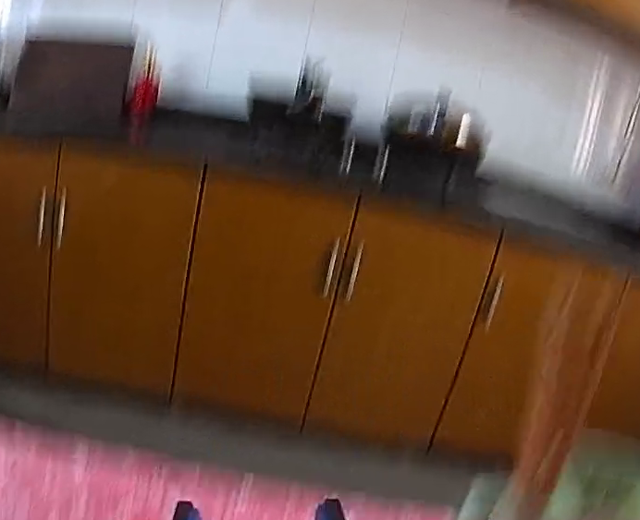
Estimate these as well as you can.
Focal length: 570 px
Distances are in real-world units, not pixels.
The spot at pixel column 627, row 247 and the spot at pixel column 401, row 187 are 0.9 meters apart.
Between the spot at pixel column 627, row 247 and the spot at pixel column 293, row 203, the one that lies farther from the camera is the spot at pixel column 627, row 247.
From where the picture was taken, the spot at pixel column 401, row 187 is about 1.5 meters away.
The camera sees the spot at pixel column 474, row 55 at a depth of 1.9 meters.
